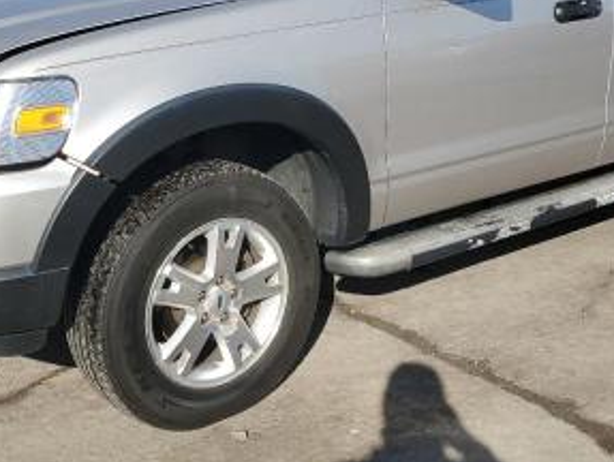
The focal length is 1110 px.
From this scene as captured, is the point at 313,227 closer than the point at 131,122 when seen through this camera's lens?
No

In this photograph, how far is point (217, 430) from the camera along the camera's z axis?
362 centimetres

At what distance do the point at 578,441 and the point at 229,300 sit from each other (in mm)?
1169

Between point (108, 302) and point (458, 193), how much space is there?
151 cm

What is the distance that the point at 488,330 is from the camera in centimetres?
428

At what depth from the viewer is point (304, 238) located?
366 centimetres

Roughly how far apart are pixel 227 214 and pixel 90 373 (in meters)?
0.63

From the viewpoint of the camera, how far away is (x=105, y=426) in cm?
363

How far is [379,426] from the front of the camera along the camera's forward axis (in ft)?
11.8

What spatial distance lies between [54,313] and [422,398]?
1293 mm

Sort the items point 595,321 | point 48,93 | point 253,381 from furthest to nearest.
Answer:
point 595,321 → point 253,381 → point 48,93

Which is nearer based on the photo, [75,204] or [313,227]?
[75,204]

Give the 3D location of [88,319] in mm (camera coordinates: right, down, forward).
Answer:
(-639, 256, 3302)

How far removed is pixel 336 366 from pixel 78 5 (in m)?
1.56

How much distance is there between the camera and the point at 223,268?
352 centimetres

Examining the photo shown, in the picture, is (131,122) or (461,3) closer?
(131,122)

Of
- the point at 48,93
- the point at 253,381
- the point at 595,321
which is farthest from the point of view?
the point at 595,321

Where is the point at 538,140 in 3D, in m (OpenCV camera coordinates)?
(0.91, -0.36, 4.32)

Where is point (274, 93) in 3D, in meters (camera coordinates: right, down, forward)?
(-0.10, -0.43, 3.42)

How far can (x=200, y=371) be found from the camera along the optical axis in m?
3.59

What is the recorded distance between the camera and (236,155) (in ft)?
12.4

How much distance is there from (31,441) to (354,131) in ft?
4.66

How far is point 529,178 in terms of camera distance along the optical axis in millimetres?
4406
